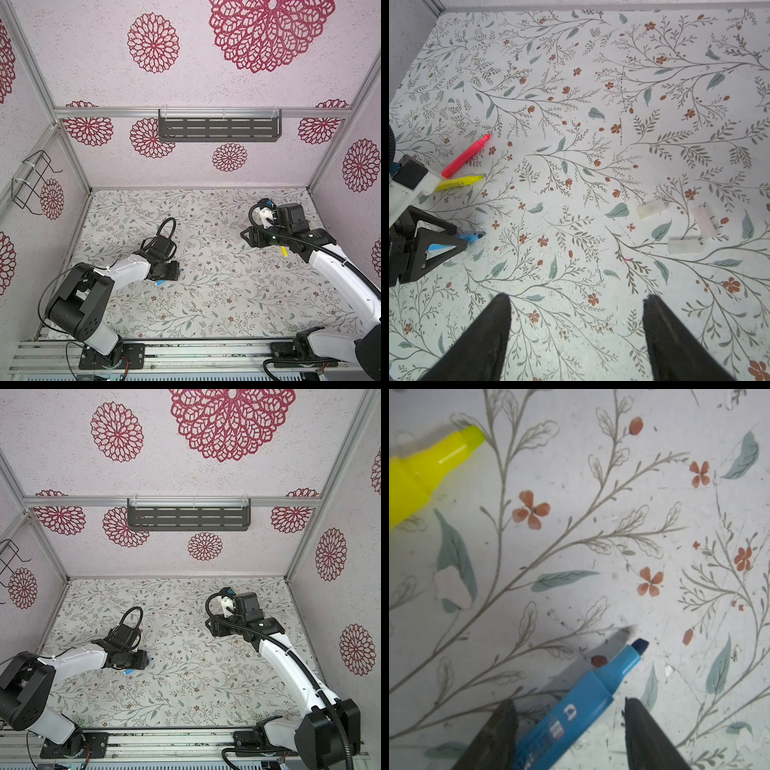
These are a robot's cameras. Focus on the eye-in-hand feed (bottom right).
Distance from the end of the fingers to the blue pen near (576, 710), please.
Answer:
0.4cm away.
